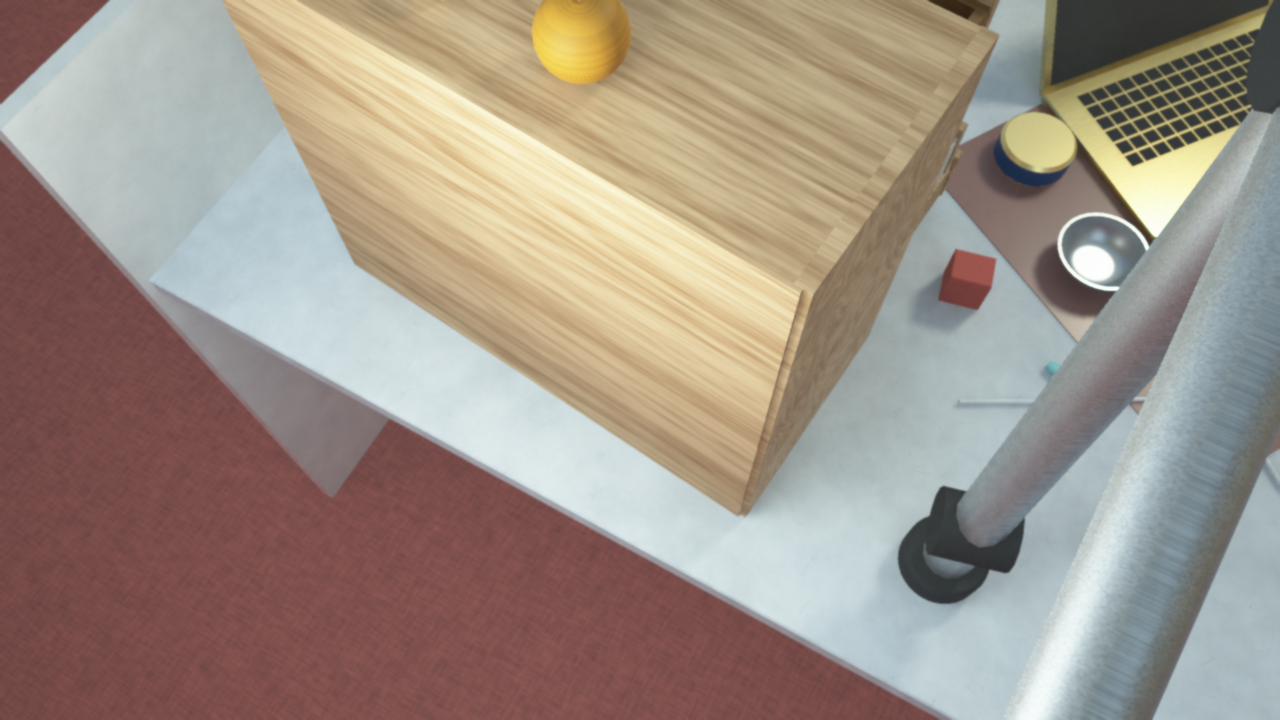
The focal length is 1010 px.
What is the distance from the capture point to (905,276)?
1.103 metres

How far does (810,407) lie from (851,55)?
0.372m

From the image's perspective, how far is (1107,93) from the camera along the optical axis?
119.4 centimetres

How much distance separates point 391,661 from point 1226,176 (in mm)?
1481

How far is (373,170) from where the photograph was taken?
0.852 m

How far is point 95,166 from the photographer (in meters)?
0.969

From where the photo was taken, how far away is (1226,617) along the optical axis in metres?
0.941

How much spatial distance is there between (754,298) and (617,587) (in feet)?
3.800

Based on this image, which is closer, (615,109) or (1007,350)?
(615,109)

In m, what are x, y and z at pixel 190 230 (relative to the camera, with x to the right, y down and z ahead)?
(-0.505, -0.145, 1.131)

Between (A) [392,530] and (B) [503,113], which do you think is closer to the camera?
(B) [503,113]

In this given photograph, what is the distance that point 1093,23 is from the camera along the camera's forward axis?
1.159m

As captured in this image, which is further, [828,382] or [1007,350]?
[1007,350]

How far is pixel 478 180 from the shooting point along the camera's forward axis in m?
0.738

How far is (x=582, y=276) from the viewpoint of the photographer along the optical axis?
29.89 inches

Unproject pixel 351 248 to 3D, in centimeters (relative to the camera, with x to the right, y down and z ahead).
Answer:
(-30.7, -11.9, 107.2)

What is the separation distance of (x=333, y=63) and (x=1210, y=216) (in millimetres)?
574
